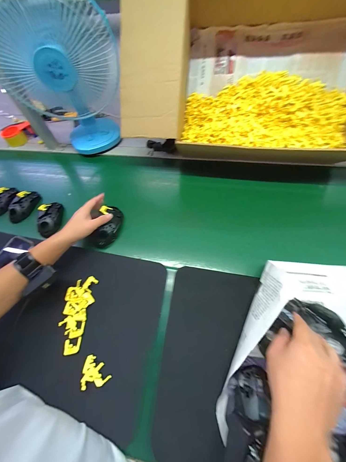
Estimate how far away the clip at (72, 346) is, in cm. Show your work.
Opposite edges: (68, 338), (68, 355)
Physical size ≈ 3.4 cm
Size in pixels = 355 - 338 = 17 px
Focal length ≈ 180 px
Distance = focal length * physical size / size in pixels = 180 * 3.4 / 17 = 36.0 cm
